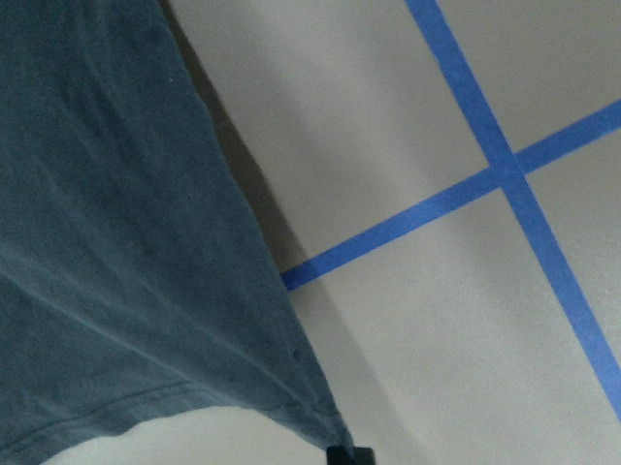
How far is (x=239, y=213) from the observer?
0.653 ft

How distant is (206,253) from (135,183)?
0.045 m

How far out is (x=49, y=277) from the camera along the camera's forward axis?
216mm

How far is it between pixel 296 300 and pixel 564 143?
13.6cm

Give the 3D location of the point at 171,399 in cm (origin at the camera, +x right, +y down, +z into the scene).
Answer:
(-7.7, 9.2, 24.5)

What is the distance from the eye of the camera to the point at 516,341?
0.205 m

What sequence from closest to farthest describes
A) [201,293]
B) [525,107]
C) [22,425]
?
[525,107], [201,293], [22,425]

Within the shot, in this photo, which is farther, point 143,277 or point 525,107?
point 143,277

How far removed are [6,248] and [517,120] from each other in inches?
9.39

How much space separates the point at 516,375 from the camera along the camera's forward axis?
0.210 m

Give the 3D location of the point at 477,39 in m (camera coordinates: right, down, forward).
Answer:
(0.065, -0.075, 0.174)

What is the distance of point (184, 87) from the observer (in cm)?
19.4

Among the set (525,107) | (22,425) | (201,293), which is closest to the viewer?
(525,107)

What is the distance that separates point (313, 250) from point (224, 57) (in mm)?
95

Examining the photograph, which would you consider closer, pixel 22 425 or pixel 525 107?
pixel 525 107

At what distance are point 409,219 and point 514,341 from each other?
0.075m

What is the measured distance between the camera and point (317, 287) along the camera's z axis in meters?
0.218

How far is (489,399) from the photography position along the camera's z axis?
0.216 m

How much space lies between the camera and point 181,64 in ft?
0.633

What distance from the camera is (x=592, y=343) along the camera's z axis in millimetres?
199

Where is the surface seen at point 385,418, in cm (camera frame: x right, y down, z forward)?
(3.8, 9.7, 23.1)

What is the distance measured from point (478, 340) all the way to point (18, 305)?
238mm
